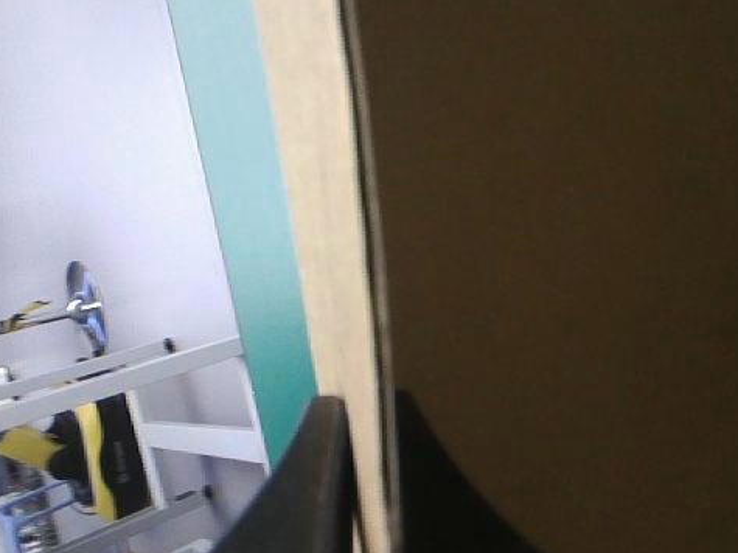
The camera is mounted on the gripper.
Operator: Estimate how far pixel (194, 20) lies from pixel (104, 131) in the physical scene. [meters] No need to be exact. Tell me briefly.
Robot: The straight-line distance between pixel (104, 131) and pixel (194, 20) is 2.6 m.
Operator: Depth order question: does pixel (30, 412) come after pixel (100, 347) going away from the camera? (Y/N)
Robot: N
Operator: What's the depth to pixel (131, 75)? [meters] No need to be exact. Tell me briefly.
Robot: Looking through the camera, pixel (131, 75) is about 2.4 m away.
Operator: For this image, determine the depth of pixel (72, 207). [meters] No need to be exact. Tell me briefly.
Robot: From the lens, pixel (72, 207) is about 3.0 m away.
Operator: How far back from the lens is pixel (194, 20)? [meters] No need to be exact. Tell me briefly.
Robot: The camera depth at pixel (194, 20) is 0.2 m.
Operator: What is the distance between the camera and pixel (104, 131)? [meters] No need to be exact. Use a full sentence.
Robot: From where the picture was taken, pixel (104, 131) is about 2.6 m away.
